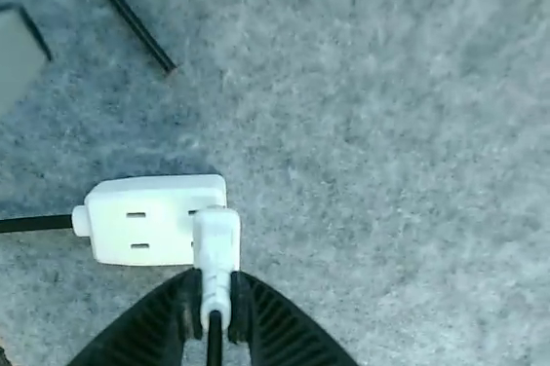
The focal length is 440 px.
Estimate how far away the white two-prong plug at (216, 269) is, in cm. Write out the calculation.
True span ≈ 1.2 cm
Edge pixels: (200, 269), (238, 269)
Span in the image = 238 − 200 = 38 px
Distance = focal length × true span / span in the image = 440 × 1.2 / 38 = 13.9 cm
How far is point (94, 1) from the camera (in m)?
0.15
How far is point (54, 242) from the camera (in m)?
0.18
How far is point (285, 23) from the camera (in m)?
0.15
